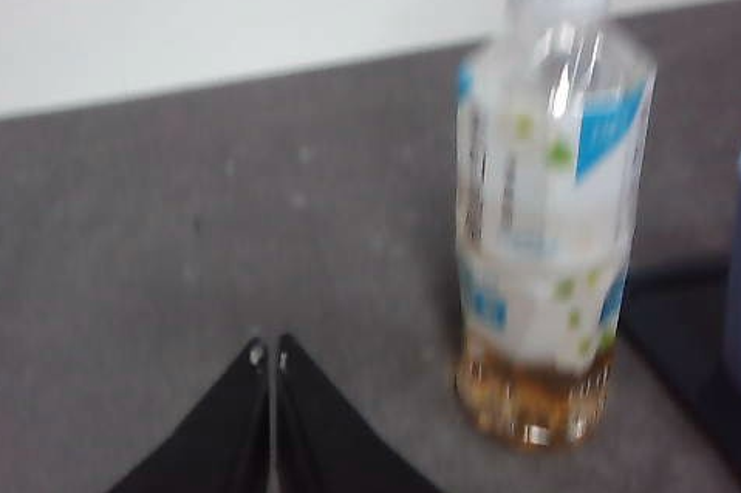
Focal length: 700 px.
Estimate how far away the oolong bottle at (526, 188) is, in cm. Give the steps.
Real span ≈ 6.1 cm
Edges: (456, 179), (635, 204)
Span in the image = √((635 − 456)² + (204 − 179)²) = 181 px
Distance = focal length × real span ÷ span in the image = 700 × 6.1 ÷ 181 = 23.6 cm
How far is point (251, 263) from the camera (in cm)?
44.9
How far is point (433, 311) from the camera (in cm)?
38.9
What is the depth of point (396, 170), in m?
0.525
